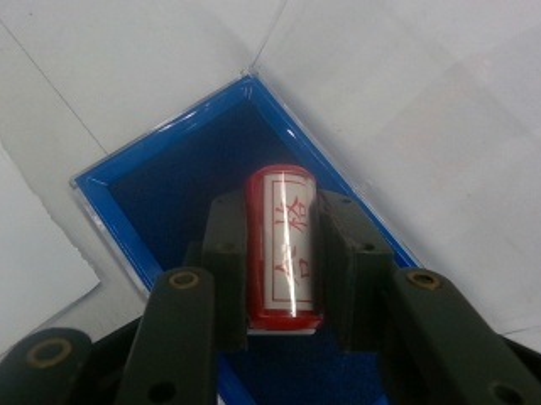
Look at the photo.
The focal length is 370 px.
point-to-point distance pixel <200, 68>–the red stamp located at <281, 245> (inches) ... 4.4
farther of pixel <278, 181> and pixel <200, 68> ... pixel <200, 68>
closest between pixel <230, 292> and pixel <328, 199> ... pixel <230, 292>
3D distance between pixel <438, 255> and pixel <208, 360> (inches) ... 5.1
